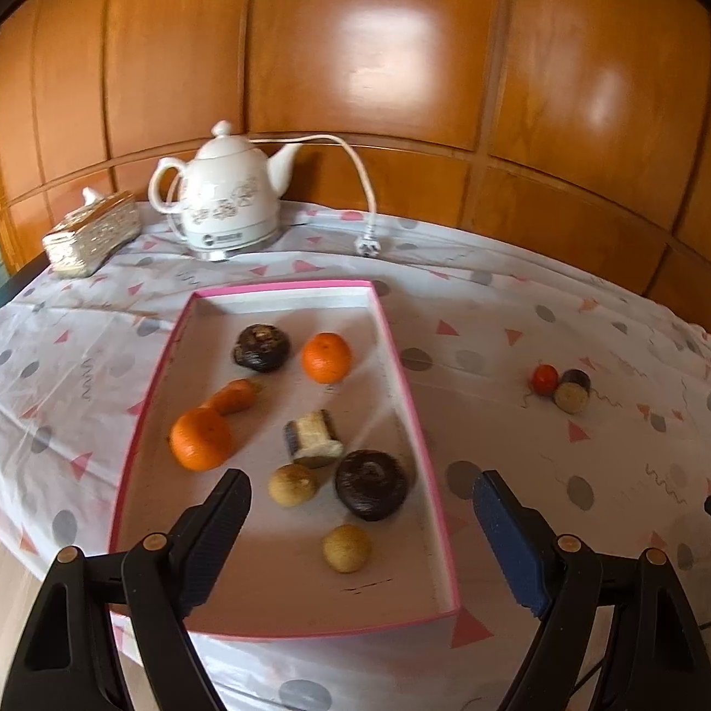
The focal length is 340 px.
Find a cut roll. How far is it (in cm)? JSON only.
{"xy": [312, 436], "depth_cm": 19.8}
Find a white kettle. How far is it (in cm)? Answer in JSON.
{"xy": [224, 205], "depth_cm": 37.2}
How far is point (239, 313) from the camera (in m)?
0.328
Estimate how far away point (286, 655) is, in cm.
13.4
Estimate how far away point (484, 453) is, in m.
0.237
